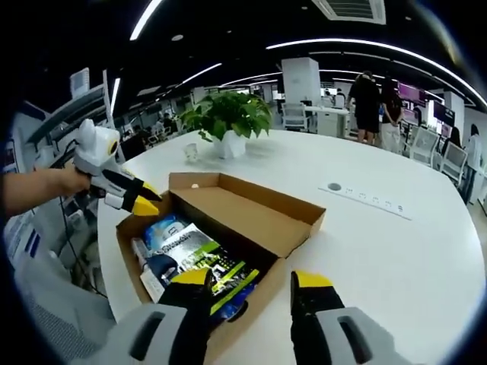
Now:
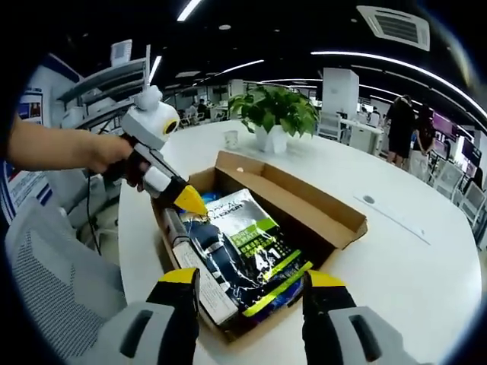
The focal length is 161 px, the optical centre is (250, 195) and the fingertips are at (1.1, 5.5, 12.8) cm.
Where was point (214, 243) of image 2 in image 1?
[169, 268]
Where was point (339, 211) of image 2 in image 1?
[297, 208]
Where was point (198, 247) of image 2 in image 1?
[158, 273]
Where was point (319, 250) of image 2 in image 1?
[265, 259]
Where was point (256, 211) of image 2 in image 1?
[201, 237]
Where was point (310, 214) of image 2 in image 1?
[264, 220]
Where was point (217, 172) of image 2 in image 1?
[171, 195]
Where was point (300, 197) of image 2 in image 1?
[257, 202]
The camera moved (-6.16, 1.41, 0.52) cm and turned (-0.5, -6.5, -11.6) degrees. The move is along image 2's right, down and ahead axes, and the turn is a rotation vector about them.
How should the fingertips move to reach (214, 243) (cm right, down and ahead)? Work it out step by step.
In image 1: (169, 268)
Lens distortion: too large to triangulate
Depth by eye: about 18.9 cm
Right of the camera: about -4.5 cm
Down from the camera: about 6.0 cm
Offset = (right, down, depth) - fingertips = (-4.5, 6.0, 18.9) - (1.1, 5.5, 12.8) = (-5.6, 0.5, 6.1) cm
Would the fingertips close on that exact spot? no
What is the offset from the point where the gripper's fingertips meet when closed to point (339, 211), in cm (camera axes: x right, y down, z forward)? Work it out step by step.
In image 1: (297, 208)
Lens distortion: too large to triangulate
Depth by eye: about 29.5 cm
Right of the camera: about 18.4 cm
Down from the camera: about 3.2 cm
Offset = (right, down, depth) - fingertips = (18.4, 3.2, 29.5) - (1.1, 5.5, 12.8) = (17.3, -2.3, 16.7) cm
Would the fingertips close on that exact spot? no
